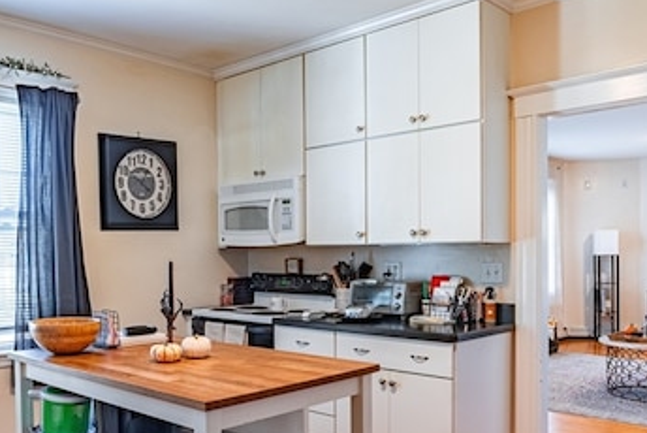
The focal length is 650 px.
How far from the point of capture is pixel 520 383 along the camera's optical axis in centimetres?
352

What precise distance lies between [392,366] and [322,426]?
1.96 ft

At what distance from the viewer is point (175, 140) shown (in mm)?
4375

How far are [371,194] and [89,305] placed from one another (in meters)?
1.75

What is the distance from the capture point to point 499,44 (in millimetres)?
3566

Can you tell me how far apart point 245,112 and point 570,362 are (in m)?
5.03

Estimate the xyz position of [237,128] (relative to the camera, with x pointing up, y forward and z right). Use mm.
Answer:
(599, 4532, -600)

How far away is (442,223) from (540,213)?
0.50 meters

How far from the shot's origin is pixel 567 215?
9.54 meters

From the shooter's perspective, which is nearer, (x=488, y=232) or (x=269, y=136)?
(x=488, y=232)

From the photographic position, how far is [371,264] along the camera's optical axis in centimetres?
423

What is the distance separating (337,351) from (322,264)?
104 cm

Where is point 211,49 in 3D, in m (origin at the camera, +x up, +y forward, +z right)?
(1.06, 4.22, -0.73)

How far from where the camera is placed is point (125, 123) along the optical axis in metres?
4.08

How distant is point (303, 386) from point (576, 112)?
7.30 feet

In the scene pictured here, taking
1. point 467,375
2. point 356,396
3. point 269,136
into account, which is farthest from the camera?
point 269,136

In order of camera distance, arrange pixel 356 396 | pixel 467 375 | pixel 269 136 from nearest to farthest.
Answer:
pixel 356 396 → pixel 467 375 → pixel 269 136

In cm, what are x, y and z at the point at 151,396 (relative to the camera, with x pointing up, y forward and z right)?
(-54, 187, -51)

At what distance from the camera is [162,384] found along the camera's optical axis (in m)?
1.88

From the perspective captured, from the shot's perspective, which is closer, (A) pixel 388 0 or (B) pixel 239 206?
(A) pixel 388 0

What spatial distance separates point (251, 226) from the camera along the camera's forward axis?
4378 mm

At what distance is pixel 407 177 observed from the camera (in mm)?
3615
